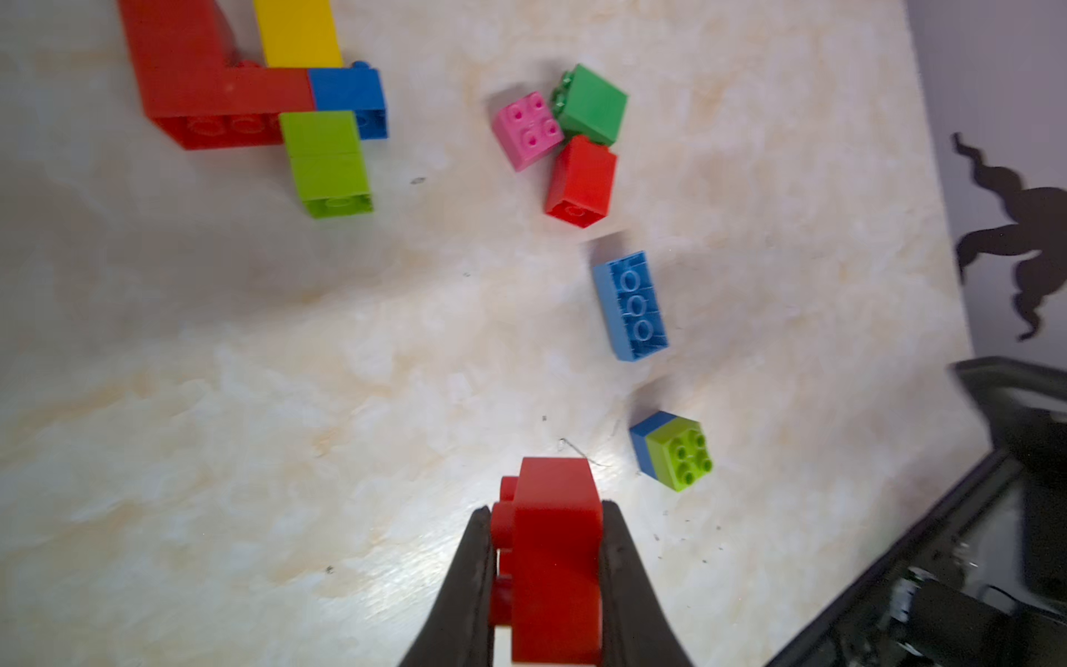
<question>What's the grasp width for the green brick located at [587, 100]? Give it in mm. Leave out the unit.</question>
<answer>46</answer>
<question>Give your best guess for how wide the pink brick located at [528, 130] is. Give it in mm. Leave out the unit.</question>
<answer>36</answer>
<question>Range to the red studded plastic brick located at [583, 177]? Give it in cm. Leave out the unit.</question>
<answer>22.7</answer>
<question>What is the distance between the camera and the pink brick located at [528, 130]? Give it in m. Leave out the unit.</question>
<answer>0.223</answer>
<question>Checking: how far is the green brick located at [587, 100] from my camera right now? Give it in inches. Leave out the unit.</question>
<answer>9.0</answer>
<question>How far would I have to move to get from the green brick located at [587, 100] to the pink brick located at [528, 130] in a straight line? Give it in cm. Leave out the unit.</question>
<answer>4.2</answer>
